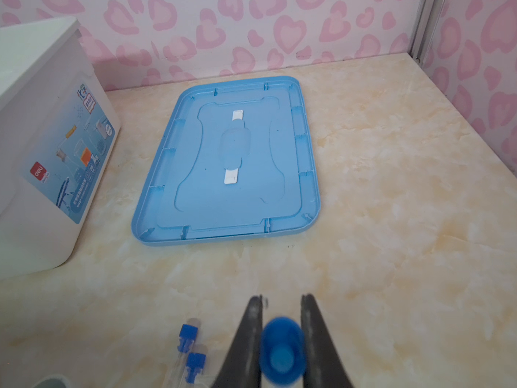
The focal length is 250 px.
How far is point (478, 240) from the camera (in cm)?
27.8
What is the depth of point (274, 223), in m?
0.310
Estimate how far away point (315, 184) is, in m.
0.334
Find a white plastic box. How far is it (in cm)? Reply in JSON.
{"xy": [25, 122], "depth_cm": 26.2}
